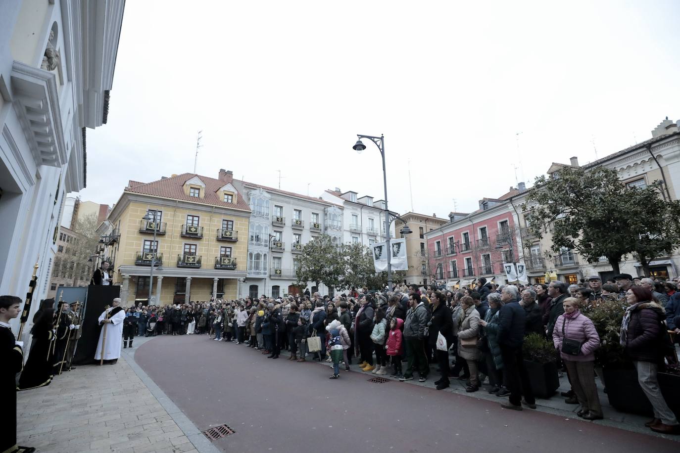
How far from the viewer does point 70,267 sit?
4103 centimetres

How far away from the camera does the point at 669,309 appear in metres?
7.46

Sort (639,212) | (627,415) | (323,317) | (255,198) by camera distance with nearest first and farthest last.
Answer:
1. (627,415)
2. (323,317)
3. (639,212)
4. (255,198)

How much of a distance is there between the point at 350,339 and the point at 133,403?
6036mm

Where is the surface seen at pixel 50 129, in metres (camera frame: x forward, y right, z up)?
(5.05, -4.53, 1.51)

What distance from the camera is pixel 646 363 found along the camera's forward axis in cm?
427

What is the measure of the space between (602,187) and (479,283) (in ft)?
27.8

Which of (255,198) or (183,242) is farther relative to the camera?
(255,198)

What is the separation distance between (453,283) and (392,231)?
53.5 feet

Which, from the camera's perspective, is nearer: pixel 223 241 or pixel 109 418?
pixel 109 418

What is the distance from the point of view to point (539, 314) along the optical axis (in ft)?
21.4

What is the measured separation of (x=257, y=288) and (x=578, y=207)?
30121mm

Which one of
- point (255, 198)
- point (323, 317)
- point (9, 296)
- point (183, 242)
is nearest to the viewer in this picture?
point (9, 296)

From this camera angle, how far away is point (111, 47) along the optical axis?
8.06 meters

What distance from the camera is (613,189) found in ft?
43.7

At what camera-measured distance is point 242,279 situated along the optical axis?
112ft

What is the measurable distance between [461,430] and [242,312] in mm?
12509

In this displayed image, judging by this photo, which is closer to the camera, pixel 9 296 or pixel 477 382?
pixel 9 296

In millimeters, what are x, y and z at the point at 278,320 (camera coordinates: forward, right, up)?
(11344, -2165, -3296)

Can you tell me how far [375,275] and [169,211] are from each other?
67.7ft

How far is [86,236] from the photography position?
129 ft

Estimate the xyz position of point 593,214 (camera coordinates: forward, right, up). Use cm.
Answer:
(1255, 986, 47)

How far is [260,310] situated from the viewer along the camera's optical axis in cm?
1308
